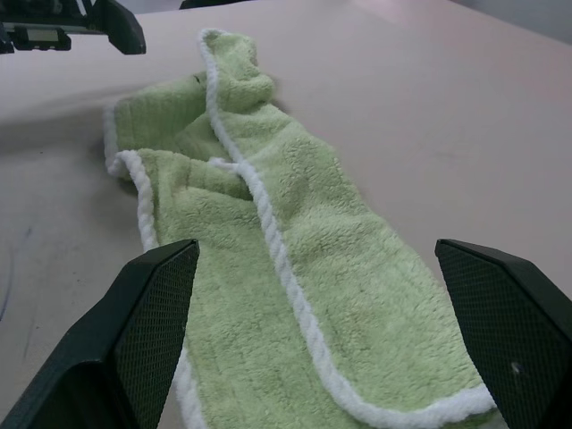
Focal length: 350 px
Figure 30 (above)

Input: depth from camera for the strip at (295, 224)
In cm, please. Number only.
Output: 21.8
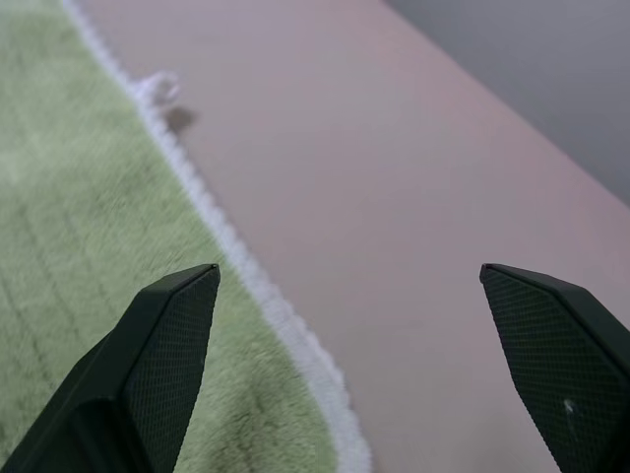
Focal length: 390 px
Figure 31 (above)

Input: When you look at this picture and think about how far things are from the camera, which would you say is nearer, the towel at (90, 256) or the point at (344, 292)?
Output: towel at (90, 256)
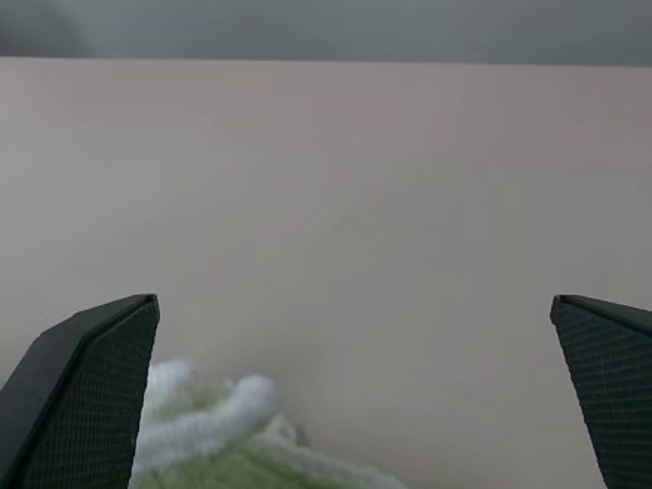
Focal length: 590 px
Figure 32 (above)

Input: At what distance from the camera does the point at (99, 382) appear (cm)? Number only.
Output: 7.4
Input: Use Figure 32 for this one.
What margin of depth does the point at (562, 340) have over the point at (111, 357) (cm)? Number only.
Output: 2.5
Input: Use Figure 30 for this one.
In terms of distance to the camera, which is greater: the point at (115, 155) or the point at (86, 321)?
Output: point at (115, 155)
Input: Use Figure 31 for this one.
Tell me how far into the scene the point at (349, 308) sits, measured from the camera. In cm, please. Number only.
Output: 17.3
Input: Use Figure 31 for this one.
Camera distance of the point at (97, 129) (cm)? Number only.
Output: 18.5
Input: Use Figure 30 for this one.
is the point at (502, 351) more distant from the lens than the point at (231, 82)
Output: no
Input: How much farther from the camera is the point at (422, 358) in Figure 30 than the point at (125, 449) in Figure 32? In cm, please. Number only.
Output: 7.8
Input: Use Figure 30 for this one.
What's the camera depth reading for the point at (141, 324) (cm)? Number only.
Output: 6.4
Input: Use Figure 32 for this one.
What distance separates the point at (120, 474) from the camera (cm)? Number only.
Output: 8.0
